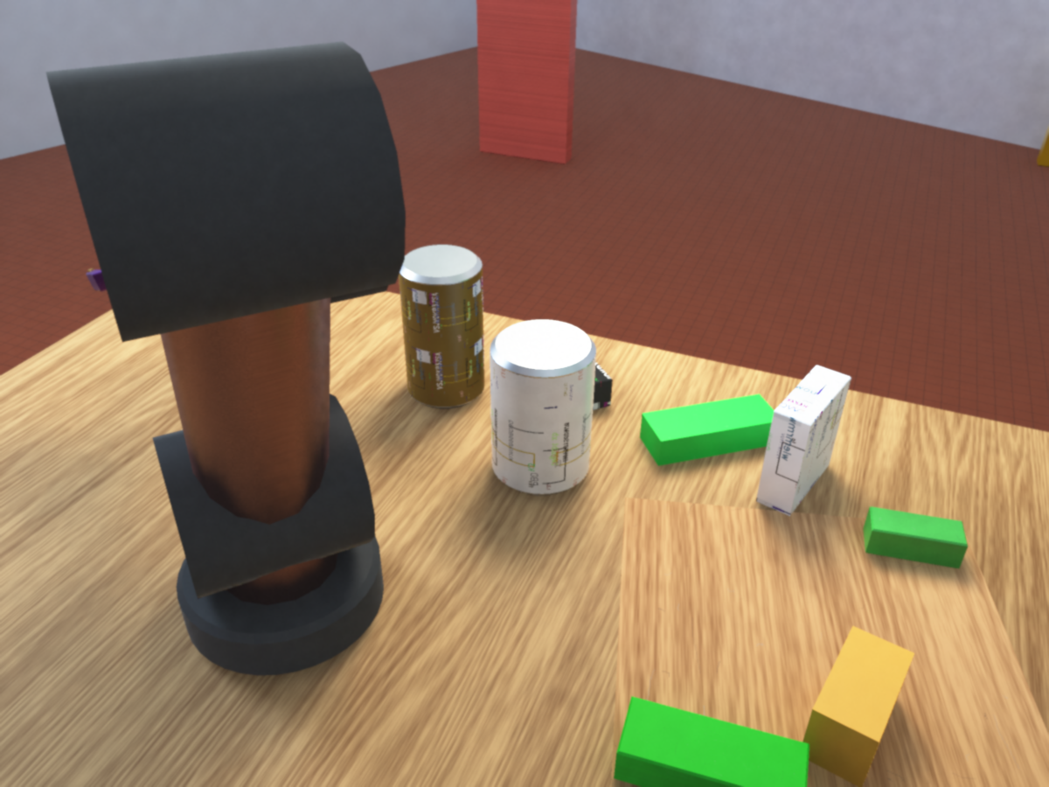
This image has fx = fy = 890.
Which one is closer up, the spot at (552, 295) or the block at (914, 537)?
The block at (914, 537)

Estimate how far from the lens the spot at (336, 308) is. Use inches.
34.8 inches

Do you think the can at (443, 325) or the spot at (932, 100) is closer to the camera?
The can at (443, 325)

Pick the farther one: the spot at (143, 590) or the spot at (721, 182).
The spot at (721, 182)

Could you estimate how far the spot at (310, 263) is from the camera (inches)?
12.2 inches

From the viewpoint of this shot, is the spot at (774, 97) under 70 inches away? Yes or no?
No

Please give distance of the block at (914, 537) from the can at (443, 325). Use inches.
14.5 inches

